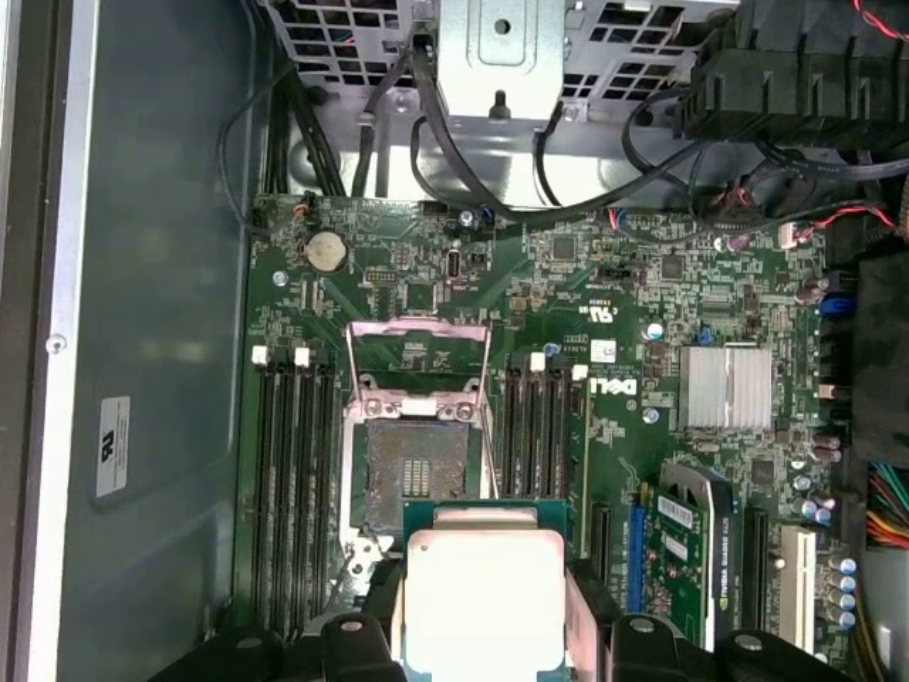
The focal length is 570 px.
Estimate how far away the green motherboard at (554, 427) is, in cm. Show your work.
Real span ≈ 29.8 cm
Edge pixels: (242, 414), (810, 438)
Apparent span = √((810 − 242)² + (438 − 414)²) = 569 px
Distance = focal length × real span ÷ apparent span = 570 × 29.8 ÷ 569 = 29.9 cm
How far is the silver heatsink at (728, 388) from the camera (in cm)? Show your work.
Real span ≈ 4.7 cm
Edge pixels: (681, 388), (771, 388)
Apparent span = 771 − 681 = 90 px
Distance = focal length × real span ÷ apparent span = 570 × 4.7 ÷ 90 = 29.8 cm
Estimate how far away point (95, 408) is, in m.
0.167
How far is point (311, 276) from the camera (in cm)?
29.2
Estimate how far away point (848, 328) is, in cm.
28.6
